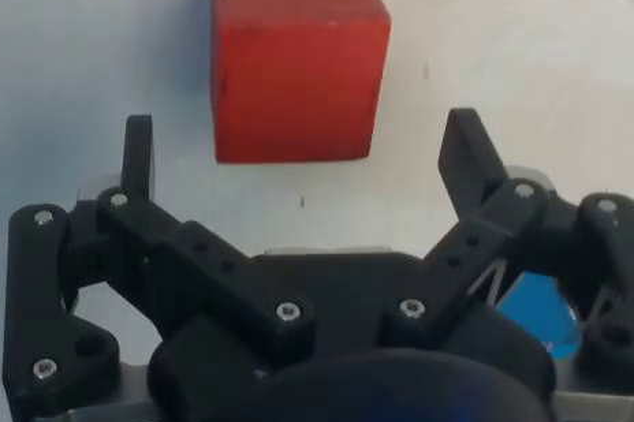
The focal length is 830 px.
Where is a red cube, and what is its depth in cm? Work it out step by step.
Location: (301, 26)
Edge pixels: (212, 60), (383, 60)
Size in the image = 383 - 212 = 171 px
Real size: about 4.9 cm
Depth = focal length * real size / size in the image = 830 * 4.9 / 171 = 23.8 cm
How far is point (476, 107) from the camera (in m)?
0.311
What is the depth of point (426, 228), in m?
0.346
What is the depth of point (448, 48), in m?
0.296
